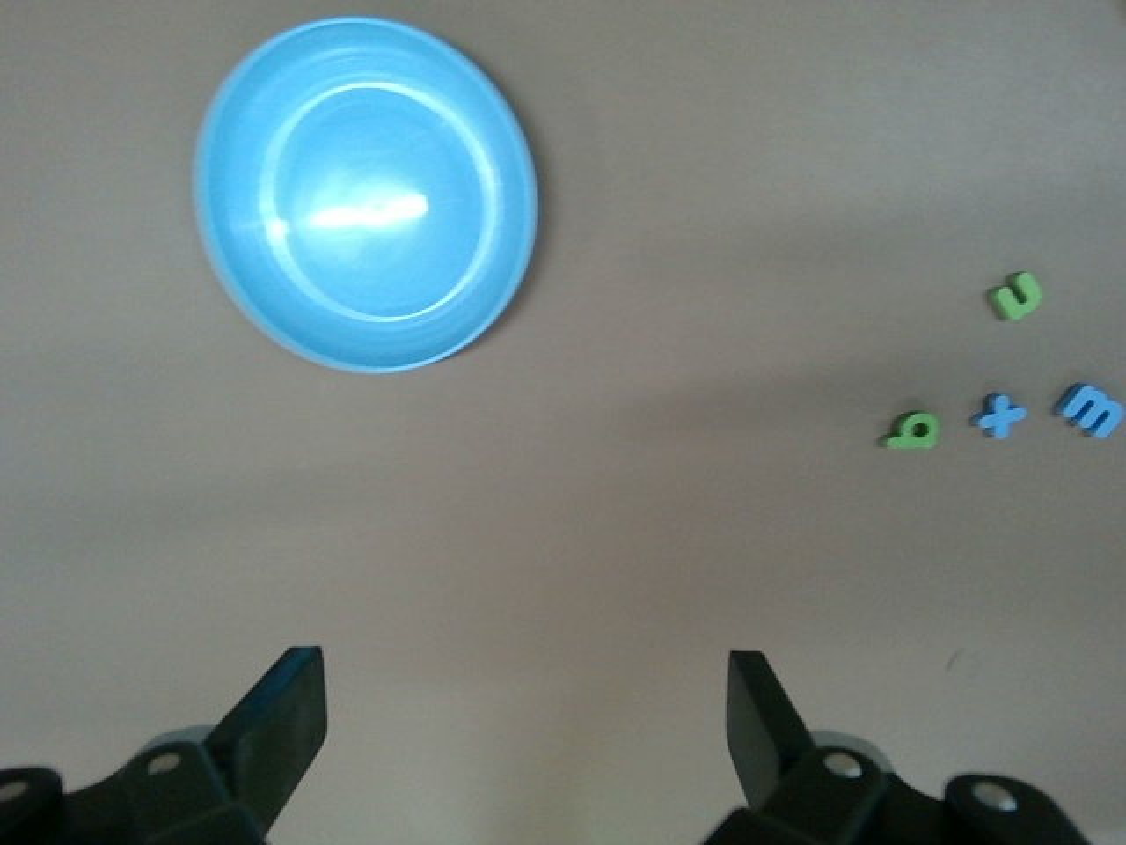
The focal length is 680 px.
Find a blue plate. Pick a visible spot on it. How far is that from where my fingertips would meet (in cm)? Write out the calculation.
Where the fingertips would meet: at (525, 688), depth: about 16.4 cm
Blue plate: at (365, 176), depth: about 41.6 cm
Ahead = object depth - fingertip depth = 41.6 - 16.4 = 25.2 cm
Right of the fingertips: about -11.4 cm
Down from the fingertips: about -21.7 cm
Distance = sqrt(ahead^2 + right^2 + down^2) = sqrt(25.2^2 + (-11.4)^2 + (-21.7)^2) = 35.2 cm
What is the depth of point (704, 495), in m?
0.474
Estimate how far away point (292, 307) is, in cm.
43.2
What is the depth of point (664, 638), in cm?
50.6
